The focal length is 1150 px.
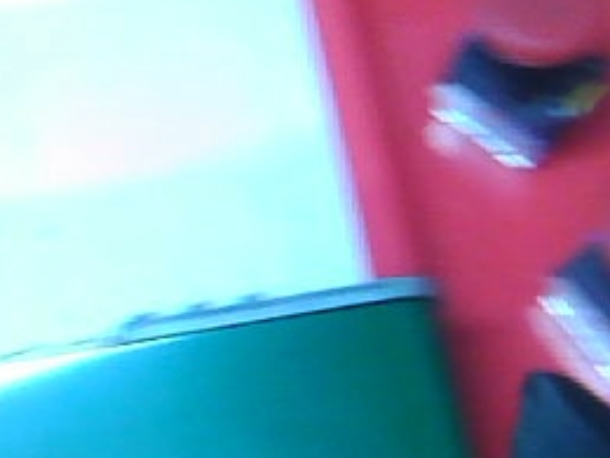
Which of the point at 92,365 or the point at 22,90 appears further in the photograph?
the point at 22,90

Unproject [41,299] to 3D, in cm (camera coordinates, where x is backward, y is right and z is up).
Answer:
(-36.1, -8.3, -2.3)

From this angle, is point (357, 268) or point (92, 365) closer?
point (92, 365)

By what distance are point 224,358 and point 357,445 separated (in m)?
0.037

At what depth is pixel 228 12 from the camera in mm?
394

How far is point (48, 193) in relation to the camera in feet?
1.223

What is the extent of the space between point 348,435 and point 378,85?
5.47 inches

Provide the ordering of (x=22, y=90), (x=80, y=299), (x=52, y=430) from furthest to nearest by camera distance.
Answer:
(x=22, y=90) → (x=80, y=299) → (x=52, y=430)

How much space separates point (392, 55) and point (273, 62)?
0.039 metres

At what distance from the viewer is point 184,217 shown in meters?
0.370

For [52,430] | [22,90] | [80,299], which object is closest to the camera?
[52,430]

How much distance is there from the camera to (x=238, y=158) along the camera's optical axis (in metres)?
0.377

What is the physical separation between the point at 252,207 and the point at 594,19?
0.396 ft

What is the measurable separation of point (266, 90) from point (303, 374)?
13.1cm

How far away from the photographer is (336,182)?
1.227 feet

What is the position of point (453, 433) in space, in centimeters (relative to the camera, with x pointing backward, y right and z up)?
(-28.0, 3.4, -4.7)

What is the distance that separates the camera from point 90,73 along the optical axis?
15.23 inches

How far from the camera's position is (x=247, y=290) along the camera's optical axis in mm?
363

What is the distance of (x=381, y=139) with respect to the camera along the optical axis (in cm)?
34.3

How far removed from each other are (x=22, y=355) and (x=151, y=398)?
34 millimetres

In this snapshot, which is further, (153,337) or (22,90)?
(22,90)

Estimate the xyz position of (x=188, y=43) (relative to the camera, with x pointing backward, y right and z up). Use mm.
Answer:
(-391, -39, 63)

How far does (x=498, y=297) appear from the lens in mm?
358
